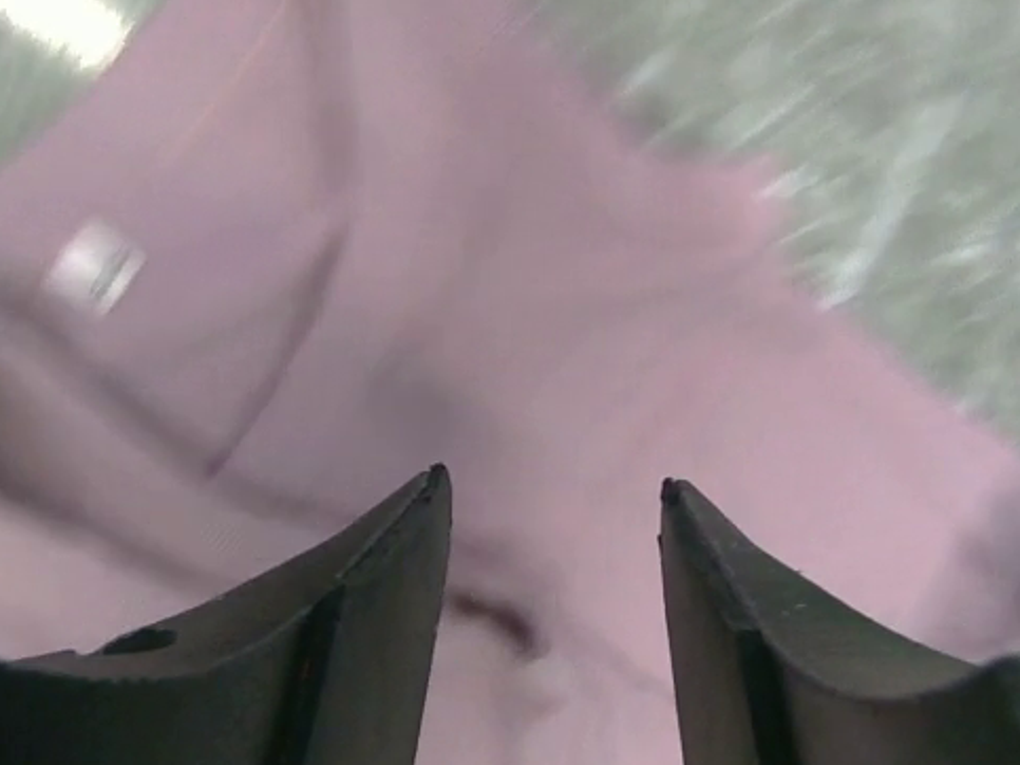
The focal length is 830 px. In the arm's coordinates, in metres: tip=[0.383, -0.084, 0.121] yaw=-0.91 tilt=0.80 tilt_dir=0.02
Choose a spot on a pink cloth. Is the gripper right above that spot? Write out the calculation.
Pink cloth: pixel (417, 252)
Spot straight below the gripper: (369, 367)
Offset right in the picture ≈ 0.016 m
Offset up in the picture ≈ 0.032 m
Picture right, in the arm's axes = (cos(yaw), sin(yaw)) = (cos(-0.91), sin(-0.91)) = (0.614, -0.790)
Picture up, in the arm's axes = (-sin(yaw), cos(yaw)) = (0.790, 0.614)
Move = offset right × picture right + offset up × picture up = 0.016 × (0.614, -0.790) + 0.032 × (0.790, 0.614) = (0.035, 0.007) m
New position = tip + move = (0.383, -0.084) + (0.035, 0.007) = (0.418, -0.077) m
Distance to move = √(0.035² + 0.007²) = 0.036 m
Lined up (within 0.02 m)? 0.036 ≥ 0.02, so no
